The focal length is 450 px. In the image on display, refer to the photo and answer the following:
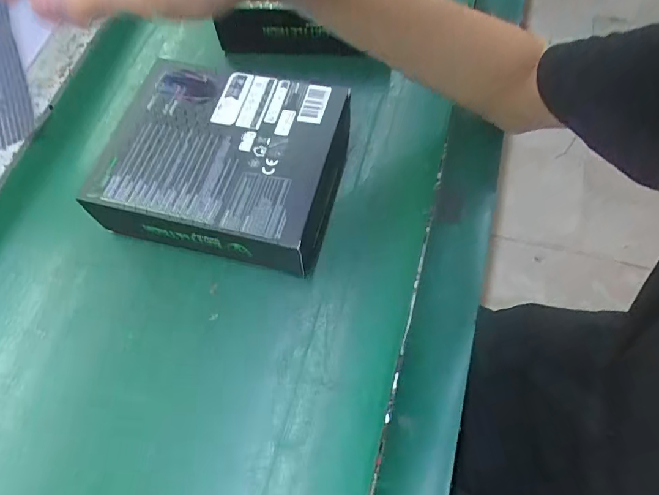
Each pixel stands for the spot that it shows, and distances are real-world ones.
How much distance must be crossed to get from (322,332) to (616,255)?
1.081 m

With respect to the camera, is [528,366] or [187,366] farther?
[528,366]

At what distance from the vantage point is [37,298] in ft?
1.248

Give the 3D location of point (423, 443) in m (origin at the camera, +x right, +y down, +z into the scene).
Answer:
(0.066, 0.137, 0.317)

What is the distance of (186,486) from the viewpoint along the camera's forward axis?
318mm

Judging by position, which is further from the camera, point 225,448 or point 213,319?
point 213,319

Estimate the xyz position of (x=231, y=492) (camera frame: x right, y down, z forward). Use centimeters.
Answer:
(-6.8, 17.1, 31.5)

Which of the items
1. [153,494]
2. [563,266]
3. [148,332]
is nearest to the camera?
[153,494]

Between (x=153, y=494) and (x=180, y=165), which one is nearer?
(x=153, y=494)

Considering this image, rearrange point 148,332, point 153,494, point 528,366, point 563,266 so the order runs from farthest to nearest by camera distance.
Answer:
point 563,266, point 528,366, point 148,332, point 153,494

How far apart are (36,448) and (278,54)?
0.407 meters

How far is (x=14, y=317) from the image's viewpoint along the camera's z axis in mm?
378

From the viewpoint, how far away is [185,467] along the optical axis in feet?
1.058

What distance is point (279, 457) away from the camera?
32.3 centimetres

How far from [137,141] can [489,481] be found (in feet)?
1.465

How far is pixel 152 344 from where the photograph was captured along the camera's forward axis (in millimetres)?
358

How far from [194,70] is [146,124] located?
67 millimetres

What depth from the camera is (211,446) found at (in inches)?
12.87

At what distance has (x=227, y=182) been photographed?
0.356 m

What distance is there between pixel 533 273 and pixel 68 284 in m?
1.055

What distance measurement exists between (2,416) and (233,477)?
0.185 m

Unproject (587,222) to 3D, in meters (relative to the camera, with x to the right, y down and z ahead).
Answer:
(0.639, -0.063, 1.120)

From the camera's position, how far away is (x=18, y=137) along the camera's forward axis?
44.8 cm
